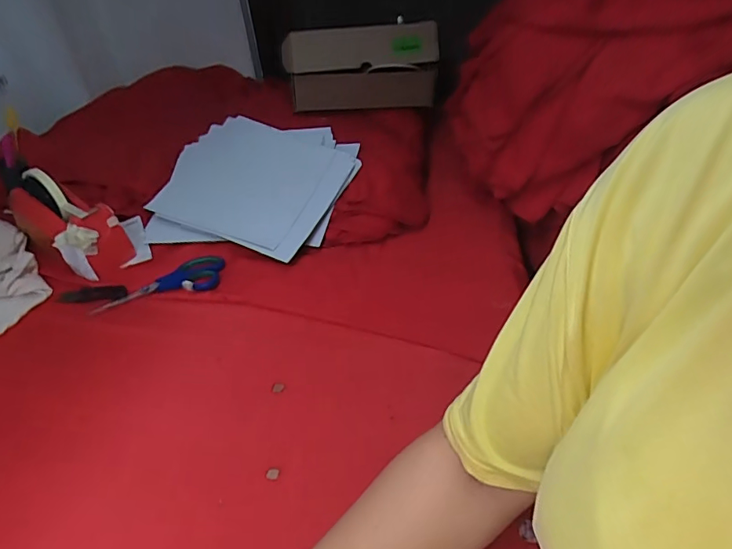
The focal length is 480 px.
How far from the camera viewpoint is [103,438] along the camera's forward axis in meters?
0.481

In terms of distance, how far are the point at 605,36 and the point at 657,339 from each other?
0.525 metres

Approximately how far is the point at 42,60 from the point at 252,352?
0.935 meters

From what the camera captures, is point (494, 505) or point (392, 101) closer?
point (494, 505)

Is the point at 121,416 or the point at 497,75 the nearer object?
the point at 121,416

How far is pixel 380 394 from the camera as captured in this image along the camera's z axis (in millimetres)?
529

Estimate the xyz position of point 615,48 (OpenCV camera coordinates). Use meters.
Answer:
(0.295, -0.269, 0.583)

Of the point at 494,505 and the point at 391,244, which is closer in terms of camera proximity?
the point at 494,505

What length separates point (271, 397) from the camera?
1.739 feet

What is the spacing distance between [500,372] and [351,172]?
51.5 cm

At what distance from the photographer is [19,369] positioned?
0.539 m

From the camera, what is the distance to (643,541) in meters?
0.201

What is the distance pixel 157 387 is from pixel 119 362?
0.062 meters

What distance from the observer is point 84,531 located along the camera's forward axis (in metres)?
0.411

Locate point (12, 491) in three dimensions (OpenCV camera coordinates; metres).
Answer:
(-0.331, 0.203, 0.435)

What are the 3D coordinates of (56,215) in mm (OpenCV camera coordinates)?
(-446, -85, 671)

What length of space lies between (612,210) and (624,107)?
0.459 m

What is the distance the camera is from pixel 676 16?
543mm

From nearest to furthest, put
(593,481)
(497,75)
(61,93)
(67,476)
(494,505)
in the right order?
(593,481)
(494,505)
(67,476)
(497,75)
(61,93)

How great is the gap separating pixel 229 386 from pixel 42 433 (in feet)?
0.629

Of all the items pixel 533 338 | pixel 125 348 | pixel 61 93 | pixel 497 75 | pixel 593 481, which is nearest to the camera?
pixel 593 481

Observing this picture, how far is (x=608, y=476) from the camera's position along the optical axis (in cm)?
21.5

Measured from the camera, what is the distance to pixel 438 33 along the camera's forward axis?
2.564 ft
